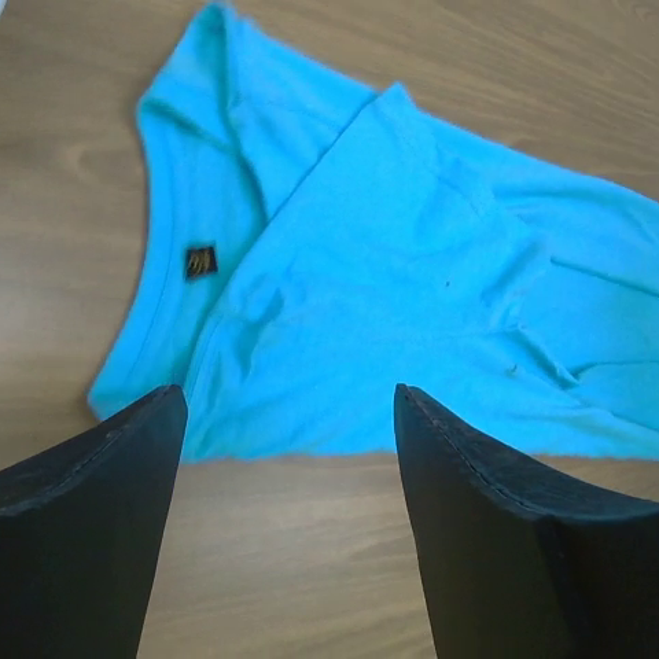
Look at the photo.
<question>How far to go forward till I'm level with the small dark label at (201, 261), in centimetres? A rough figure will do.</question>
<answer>Roughly 12 cm.</answer>
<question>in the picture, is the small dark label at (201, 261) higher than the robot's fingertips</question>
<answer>Yes.</answer>
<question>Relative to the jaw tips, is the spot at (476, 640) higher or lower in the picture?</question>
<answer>In the picture, the spot at (476, 640) appears lower than the jaw tips.</answer>
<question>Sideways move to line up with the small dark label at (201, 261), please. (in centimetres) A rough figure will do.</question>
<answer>About 5 cm to the left.</answer>
